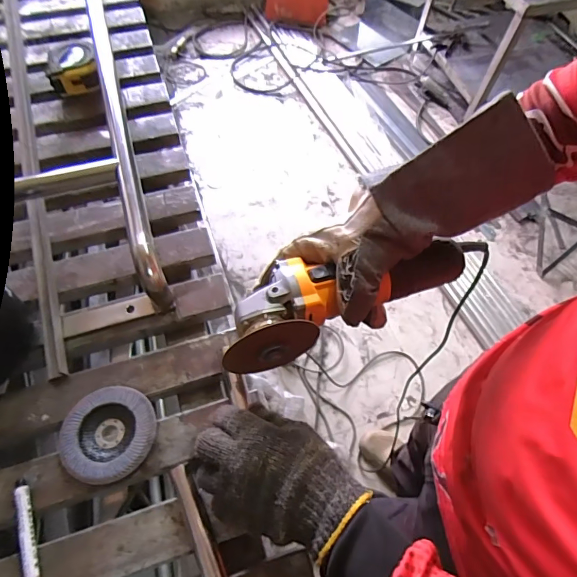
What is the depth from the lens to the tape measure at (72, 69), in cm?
63.5
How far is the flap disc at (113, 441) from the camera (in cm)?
40.8
